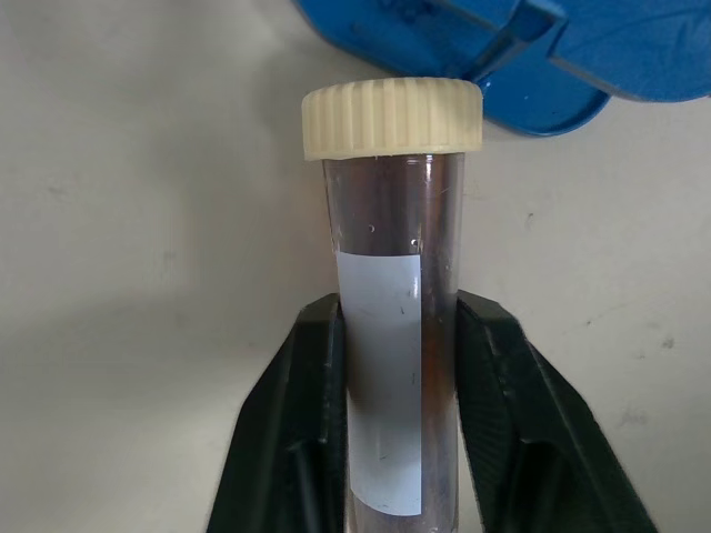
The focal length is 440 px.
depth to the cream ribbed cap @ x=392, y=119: 7.1 centimetres
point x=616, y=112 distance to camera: 10.4 centimetres
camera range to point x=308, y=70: 9.7 centimetres
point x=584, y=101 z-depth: 10.2 centimetres
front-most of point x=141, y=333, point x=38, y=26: point x=38, y=26
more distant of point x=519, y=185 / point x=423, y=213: point x=519, y=185
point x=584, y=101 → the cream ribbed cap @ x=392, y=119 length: 5.9 centimetres
